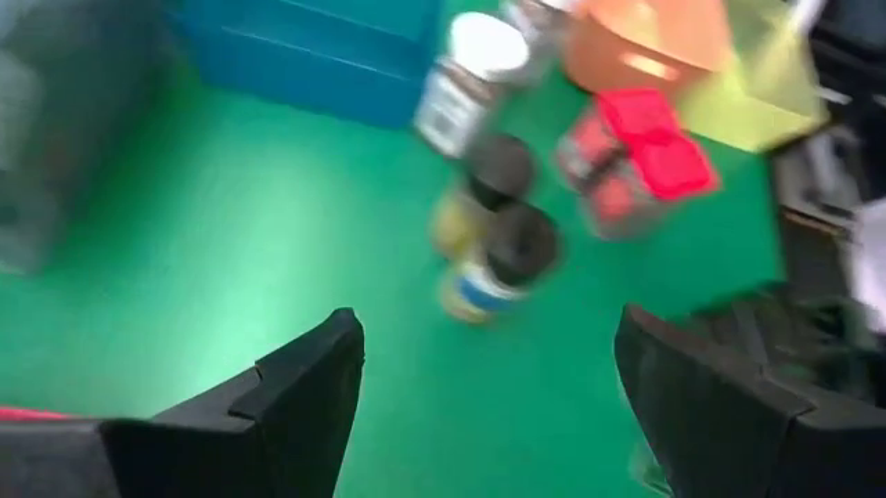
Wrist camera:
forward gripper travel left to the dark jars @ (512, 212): 14 centimeters
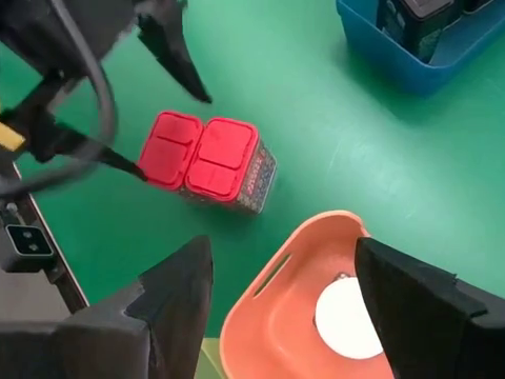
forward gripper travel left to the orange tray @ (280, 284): 15 centimeters
